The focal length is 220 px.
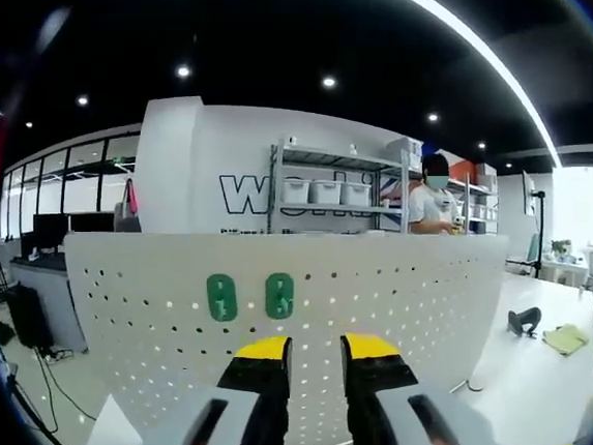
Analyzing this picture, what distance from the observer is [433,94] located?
217.5 cm

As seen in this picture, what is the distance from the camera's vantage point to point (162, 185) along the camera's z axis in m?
2.055

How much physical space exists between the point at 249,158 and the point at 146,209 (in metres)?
1.354

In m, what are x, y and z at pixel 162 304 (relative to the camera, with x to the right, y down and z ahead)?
(-0.124, 0.073, 0.163)

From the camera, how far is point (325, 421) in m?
0.209

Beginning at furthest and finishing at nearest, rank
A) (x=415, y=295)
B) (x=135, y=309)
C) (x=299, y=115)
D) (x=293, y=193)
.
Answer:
1. (x=299, y=115)
2. (x=293, y=193)
3. (x=415, y=295)
4. (x=135, y=309)

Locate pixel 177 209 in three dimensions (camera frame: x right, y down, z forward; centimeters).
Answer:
(-128.9, -15.2, 212.0)

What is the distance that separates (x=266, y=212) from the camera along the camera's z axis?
2.602m

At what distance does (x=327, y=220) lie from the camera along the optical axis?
9.099 feet

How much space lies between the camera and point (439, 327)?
247 millimetres

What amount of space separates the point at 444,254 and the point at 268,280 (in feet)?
0.738

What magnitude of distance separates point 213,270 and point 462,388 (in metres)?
0.586

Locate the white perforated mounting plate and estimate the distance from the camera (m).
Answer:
(389, 291), 0.217 m

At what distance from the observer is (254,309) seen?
0.601ft

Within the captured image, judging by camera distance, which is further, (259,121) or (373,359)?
(259,121)

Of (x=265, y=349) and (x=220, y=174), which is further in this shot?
(x=220, y=174)

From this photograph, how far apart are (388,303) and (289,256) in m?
0.129

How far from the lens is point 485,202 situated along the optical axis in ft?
10.549
